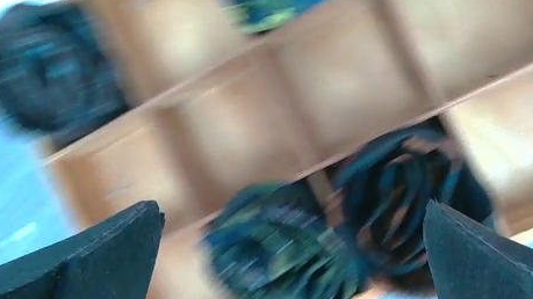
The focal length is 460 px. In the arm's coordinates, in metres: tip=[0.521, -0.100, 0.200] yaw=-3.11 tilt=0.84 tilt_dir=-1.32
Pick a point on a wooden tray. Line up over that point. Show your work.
Wooden tray: at (469, 28)
Spot straight below the gripper: (336, 180)
Offset right in the image ≈ 0.075 m
Offset up in the image ≈ 0.092 m
Image right, in the arm's axes = (cos(yaw), sin(yaw)) = (cos(-3.11), sin(-3.11)) = (-1.000, -0.032)
Image up, in the arm's axes = (-sin(yaw), cos(yaw)) = (0.032, -1.000)
Move = offset right × image right + offset up × image up = 0.075 × (-1.000, -0.032) + 0.092 × (0.032, -1.000) = (-0.072, -0.094) m
Target = tip + move = (0.521, -0.100) + (-0.072, -0.094) = (0.449, -0.194) m
Distance to move = √((-0.072)² + (-0.094)²) = 0.118 m
Lined up to begin with (within 0.02 m)? 0.118 ≥ 0.02, so no
